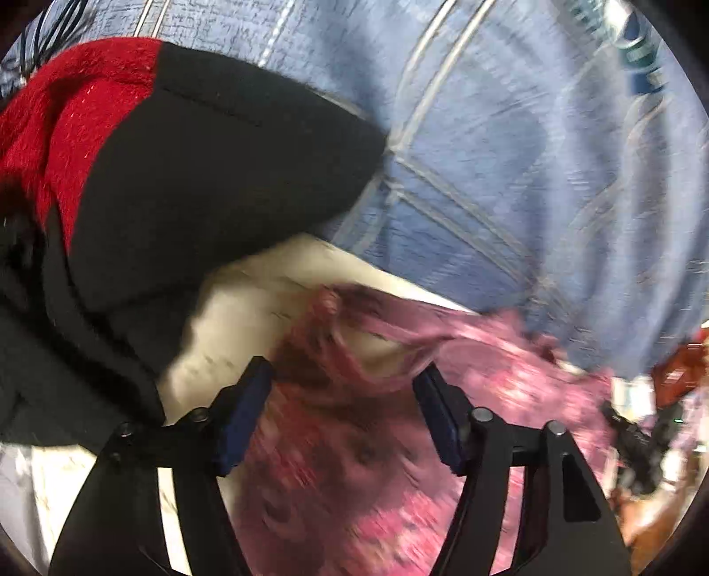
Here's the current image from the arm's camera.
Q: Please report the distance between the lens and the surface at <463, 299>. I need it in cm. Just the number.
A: 17
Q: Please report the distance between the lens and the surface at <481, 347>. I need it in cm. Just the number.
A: 15
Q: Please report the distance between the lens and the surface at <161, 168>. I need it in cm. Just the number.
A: 7
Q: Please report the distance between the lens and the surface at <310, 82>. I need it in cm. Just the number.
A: 9
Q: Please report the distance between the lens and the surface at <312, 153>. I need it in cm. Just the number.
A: 9
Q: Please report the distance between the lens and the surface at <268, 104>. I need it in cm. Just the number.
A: 8
